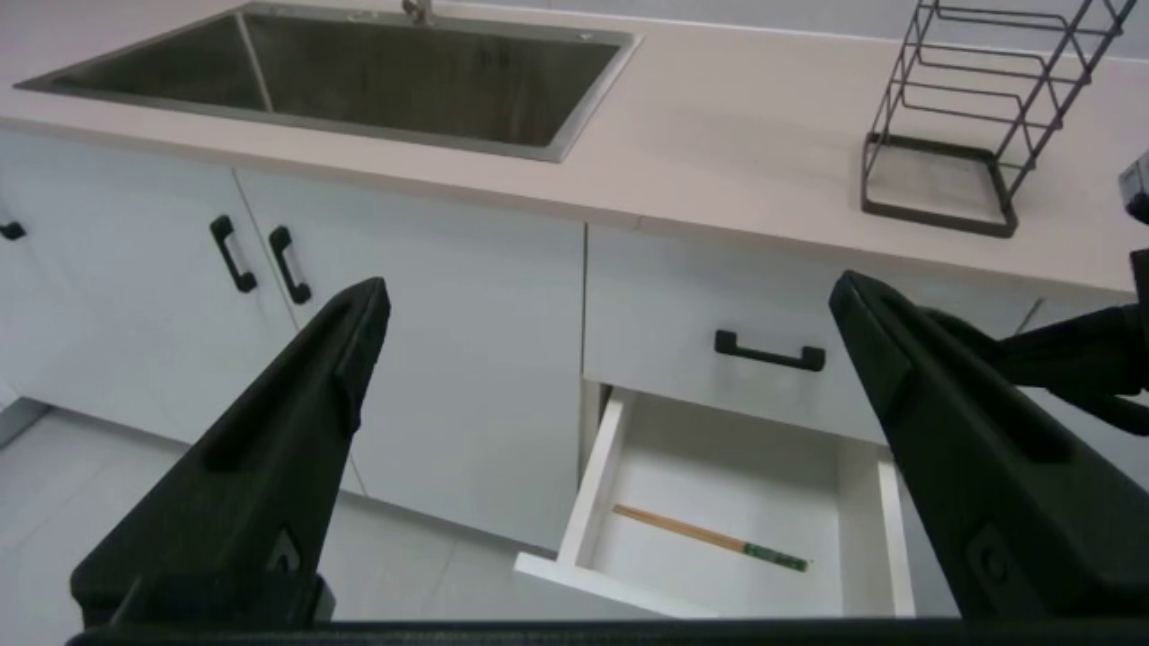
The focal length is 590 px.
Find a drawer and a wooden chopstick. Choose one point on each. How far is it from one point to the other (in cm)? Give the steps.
Drawer: pixel (787, 487), depth: about 77.9 cm
Wooden chopstick: pixel (688, 530), depth: about 73.5 cm
Gap in the image plane: about 14.5 cm
Depth gap = 77.9 - 73.5 = 4.4 cm
Total distance = sqrt(gap in the image plane^2 + depth gap^2) = sqrt(14.5^2 + 4.4^2) = 15.2 cm
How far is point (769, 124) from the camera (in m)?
0.650
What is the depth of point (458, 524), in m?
1.075
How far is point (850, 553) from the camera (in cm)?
68.5
